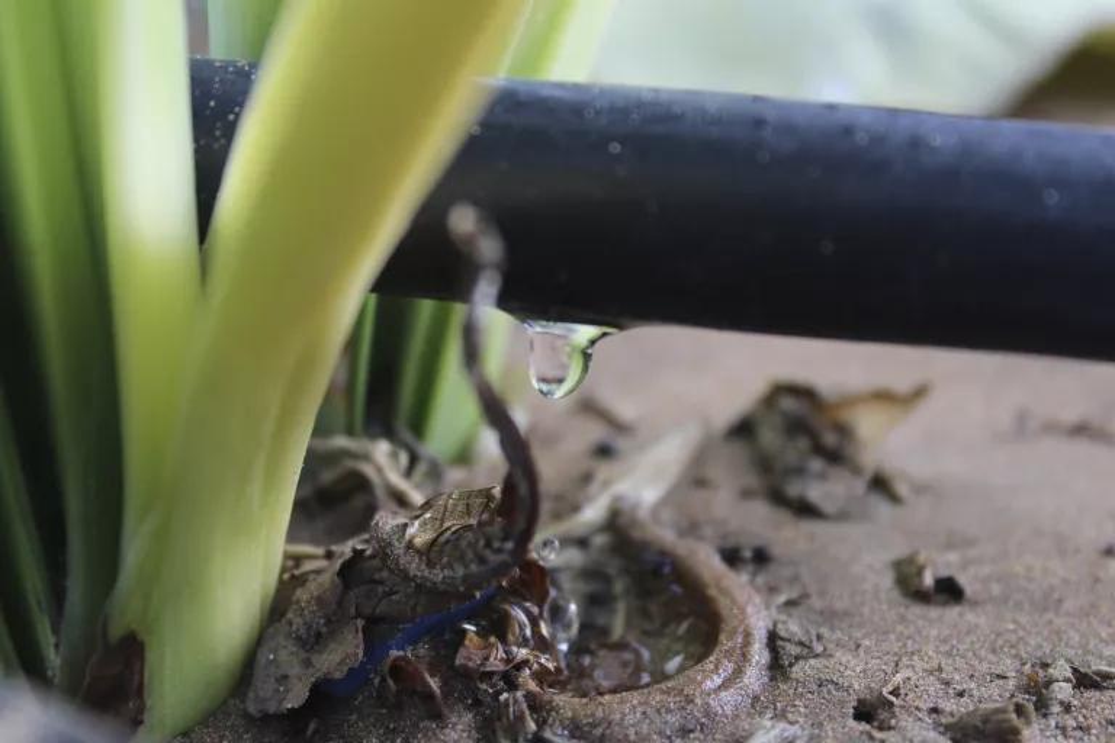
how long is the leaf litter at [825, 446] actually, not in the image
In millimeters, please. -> 20 mm
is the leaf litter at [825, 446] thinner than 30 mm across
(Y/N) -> Y
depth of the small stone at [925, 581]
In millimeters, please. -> 149 mm
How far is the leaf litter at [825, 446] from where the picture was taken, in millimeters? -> 181 mm
